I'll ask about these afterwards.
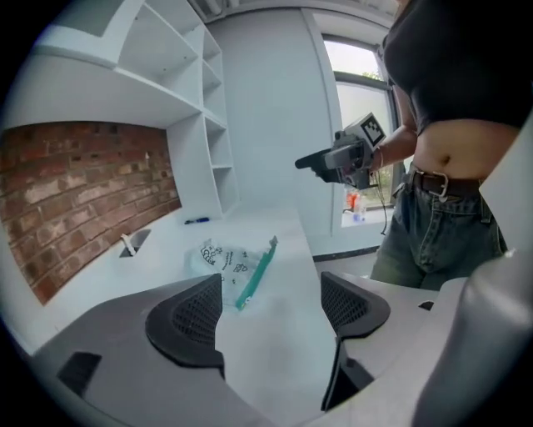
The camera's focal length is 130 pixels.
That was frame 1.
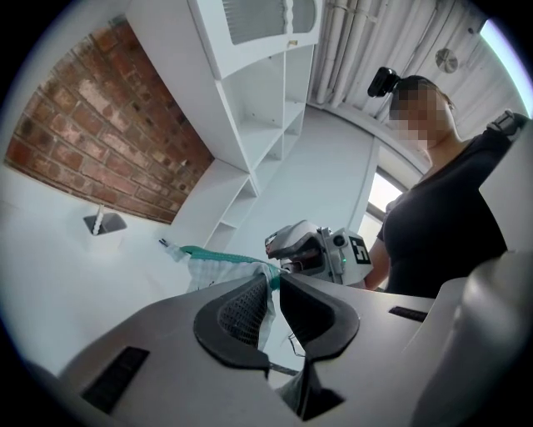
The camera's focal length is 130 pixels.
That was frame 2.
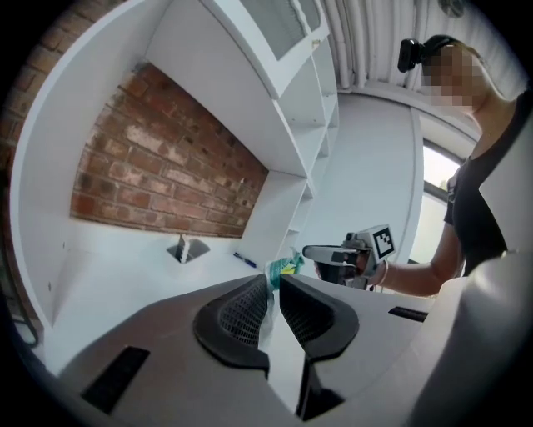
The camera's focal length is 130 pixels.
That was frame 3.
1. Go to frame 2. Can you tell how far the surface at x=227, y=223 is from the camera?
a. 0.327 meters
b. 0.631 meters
b
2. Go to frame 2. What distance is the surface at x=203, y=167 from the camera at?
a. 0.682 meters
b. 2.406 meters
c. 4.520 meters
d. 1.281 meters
a
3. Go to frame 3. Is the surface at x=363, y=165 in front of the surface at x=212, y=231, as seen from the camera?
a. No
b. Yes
a
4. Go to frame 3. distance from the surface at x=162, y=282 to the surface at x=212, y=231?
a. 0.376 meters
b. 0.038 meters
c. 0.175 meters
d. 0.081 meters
a
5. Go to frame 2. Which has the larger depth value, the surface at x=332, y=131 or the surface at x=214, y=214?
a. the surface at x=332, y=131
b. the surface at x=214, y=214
a
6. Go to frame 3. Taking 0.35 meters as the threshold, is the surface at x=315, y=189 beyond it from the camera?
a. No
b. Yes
b
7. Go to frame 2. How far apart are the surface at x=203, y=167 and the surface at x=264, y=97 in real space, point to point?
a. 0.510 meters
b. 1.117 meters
a
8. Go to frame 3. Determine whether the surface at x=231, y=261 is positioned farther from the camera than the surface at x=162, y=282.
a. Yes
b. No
a
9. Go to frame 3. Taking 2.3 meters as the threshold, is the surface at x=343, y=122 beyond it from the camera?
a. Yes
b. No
b
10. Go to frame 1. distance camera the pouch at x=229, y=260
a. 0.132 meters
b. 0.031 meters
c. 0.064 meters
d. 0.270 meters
d
